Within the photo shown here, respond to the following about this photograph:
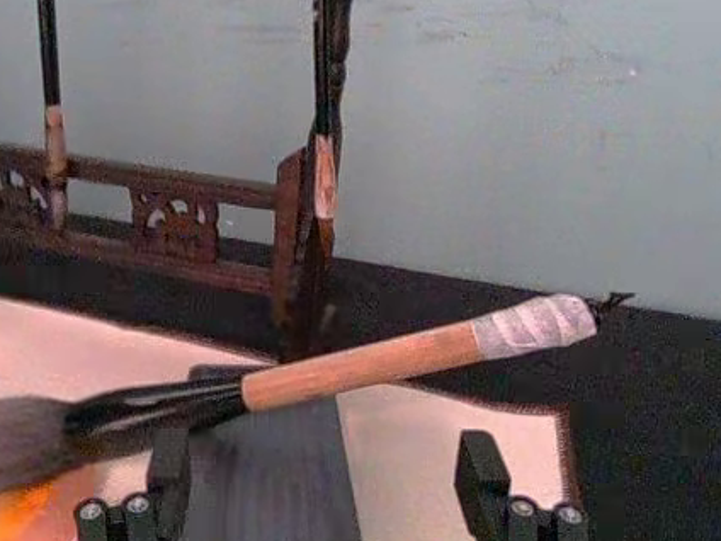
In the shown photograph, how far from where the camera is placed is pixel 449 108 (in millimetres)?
450

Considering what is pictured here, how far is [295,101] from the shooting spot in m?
0.47

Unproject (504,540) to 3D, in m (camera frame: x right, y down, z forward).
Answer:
(0.029, 0.055, 0.143)

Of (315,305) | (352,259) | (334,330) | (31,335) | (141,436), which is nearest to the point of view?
(141,436)

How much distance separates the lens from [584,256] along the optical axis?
47.6cm

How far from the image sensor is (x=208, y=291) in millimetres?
435

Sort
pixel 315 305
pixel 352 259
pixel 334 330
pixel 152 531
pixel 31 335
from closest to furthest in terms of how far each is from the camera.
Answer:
pixel 152 531 → pixel 315 305 → pixel 31 335 → pixel 334 330 → pixel 352 259

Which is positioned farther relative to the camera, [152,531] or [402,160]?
[402,160]

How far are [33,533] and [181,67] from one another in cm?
34.1

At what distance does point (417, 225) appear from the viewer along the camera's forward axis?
49.0 centimetres

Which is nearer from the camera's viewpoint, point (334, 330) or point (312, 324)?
point (312, 324)

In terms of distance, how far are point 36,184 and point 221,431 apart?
0.632 ft

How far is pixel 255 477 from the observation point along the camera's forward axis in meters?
0.23

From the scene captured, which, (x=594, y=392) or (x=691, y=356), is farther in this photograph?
(x=691, y=356)

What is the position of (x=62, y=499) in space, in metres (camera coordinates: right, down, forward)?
(-0.117, 0.090, 0.255)

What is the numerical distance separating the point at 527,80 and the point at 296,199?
20.3cm

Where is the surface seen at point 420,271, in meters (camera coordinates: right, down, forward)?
(0.044, 0.000, 0.504)

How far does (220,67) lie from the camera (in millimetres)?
468

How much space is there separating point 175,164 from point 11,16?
0.562 feet

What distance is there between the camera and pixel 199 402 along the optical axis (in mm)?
225

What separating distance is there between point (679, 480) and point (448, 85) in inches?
10.36

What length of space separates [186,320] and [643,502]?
259mm

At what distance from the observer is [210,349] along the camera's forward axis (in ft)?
1.24
